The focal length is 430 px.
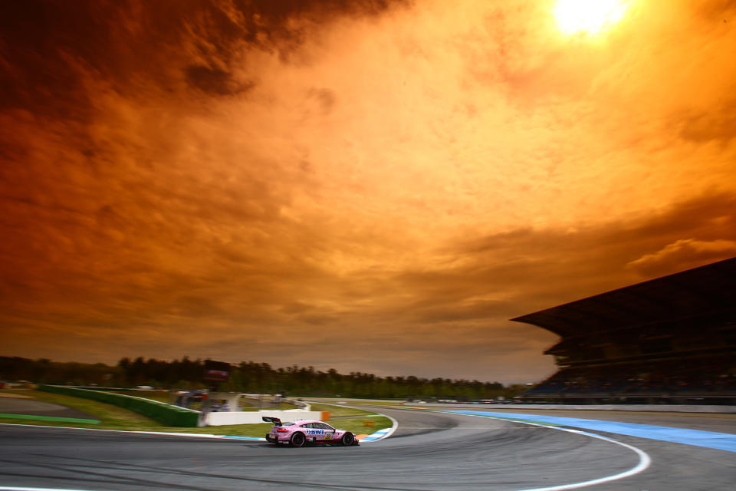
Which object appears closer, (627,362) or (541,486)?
(541,486)

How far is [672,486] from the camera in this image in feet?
28.2

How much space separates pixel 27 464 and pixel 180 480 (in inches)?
160

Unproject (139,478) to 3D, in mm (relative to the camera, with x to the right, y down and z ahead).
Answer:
(-4424, 4513, 8266)

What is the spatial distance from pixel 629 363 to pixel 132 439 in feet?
180

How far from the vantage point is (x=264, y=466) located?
409 inches

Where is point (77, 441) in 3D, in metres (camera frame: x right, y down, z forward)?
(-9.78, 6.59, 14.33)

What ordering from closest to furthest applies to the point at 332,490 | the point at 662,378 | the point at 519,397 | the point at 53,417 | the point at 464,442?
the point at 332,490, the point at 464,442, the point at 53,417, the point at 662,378, the point at 519,397

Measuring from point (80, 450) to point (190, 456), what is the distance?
3.33m

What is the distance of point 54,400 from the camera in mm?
40219

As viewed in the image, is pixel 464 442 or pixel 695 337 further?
pixel 695 337

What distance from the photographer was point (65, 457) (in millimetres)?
10547

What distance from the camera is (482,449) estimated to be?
1491 centimetres

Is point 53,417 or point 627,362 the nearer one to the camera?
point 53,417

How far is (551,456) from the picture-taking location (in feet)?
42.3

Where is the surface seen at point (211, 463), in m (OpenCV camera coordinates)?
(-3.82, 5.32, 10.39)

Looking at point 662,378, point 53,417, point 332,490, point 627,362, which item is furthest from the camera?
point 627,362

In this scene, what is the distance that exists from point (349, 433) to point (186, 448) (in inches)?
230

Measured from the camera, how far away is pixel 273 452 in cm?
1349

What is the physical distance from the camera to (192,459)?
10.9 m

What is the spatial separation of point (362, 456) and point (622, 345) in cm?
5267

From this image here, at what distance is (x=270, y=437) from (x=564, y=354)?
59.7 m

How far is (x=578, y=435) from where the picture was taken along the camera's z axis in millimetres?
19484
